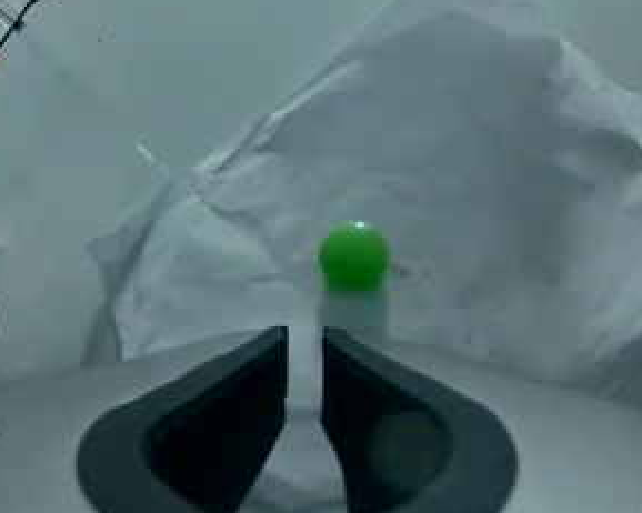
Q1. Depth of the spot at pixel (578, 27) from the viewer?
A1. 0.14 m

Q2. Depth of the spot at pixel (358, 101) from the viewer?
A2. 0.16 m

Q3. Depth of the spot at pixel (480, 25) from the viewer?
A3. 0.16 m

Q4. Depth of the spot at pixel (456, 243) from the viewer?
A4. 0.14 m

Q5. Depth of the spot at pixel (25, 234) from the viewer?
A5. 0.22 m

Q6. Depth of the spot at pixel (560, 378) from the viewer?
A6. 0.12 m

